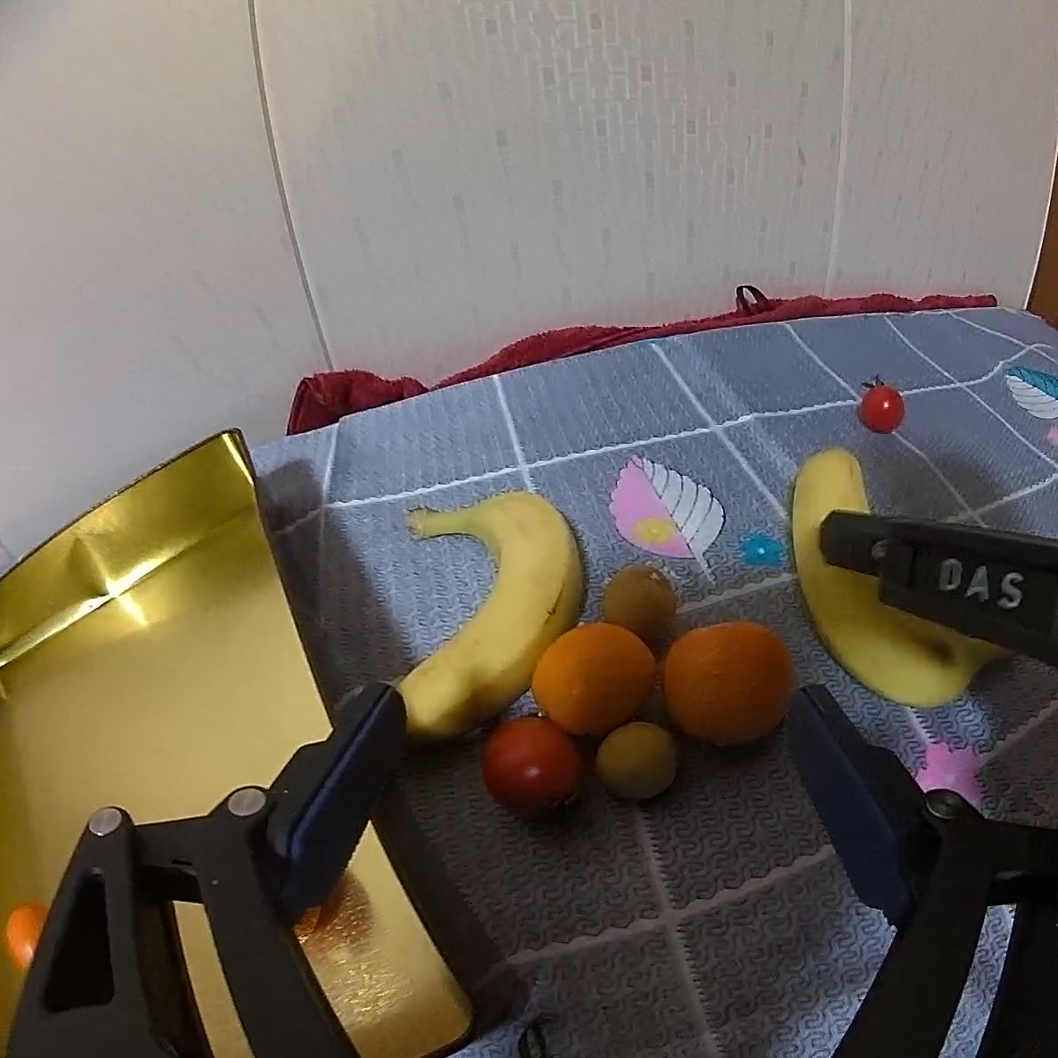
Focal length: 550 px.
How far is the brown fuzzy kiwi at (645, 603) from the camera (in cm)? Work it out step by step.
Actual span ≈ 2.7 cm
Endpoints: (607, 583), (675, 619)
Span in pixels = √((675 − 607)² + (619 − 583)²) = 77 px
Distance from the camera = focal length × actual span ÷ span in pixels = 550 × 2.7 ÷ 77 = 19.3 cm
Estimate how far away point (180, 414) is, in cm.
30.0
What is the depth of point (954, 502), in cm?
24.3
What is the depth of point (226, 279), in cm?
25.7
